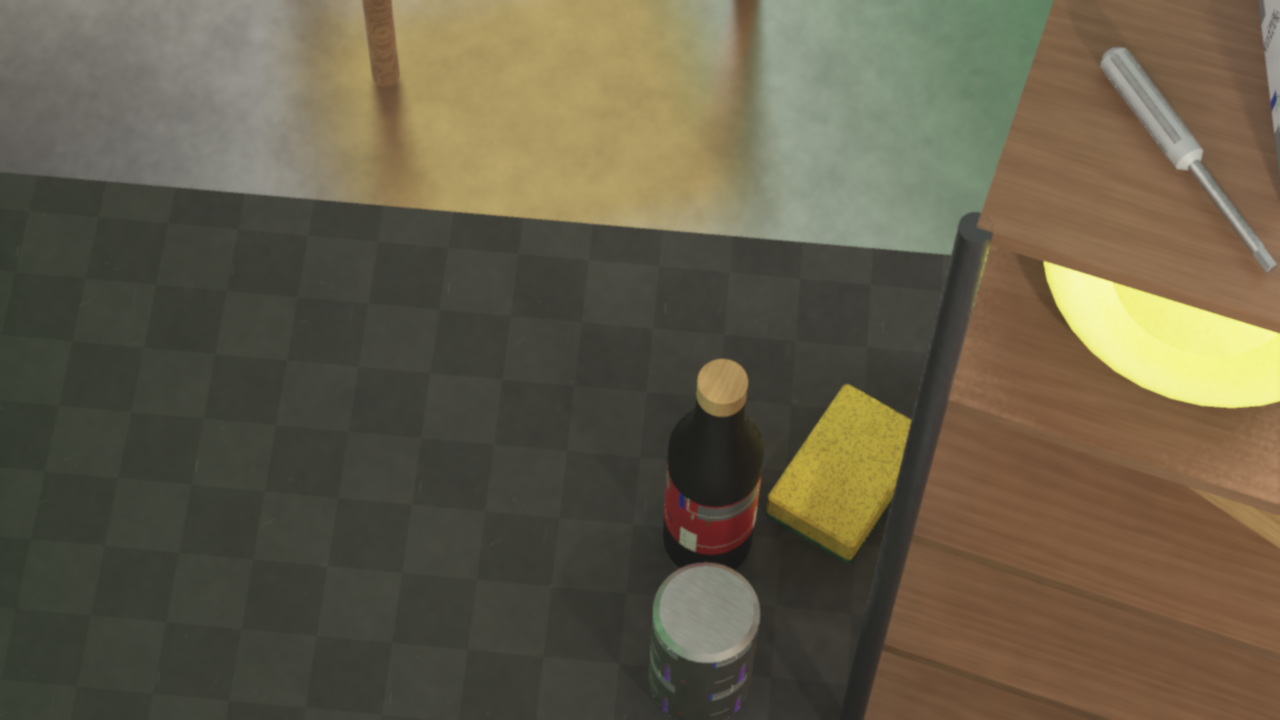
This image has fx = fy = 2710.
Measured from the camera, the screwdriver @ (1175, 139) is 1.17 meters away.
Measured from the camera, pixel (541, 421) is 1.85 meters away.
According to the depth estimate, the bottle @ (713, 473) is 1.67 meters from the camera.
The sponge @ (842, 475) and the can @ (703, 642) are 0.20 meters apart.
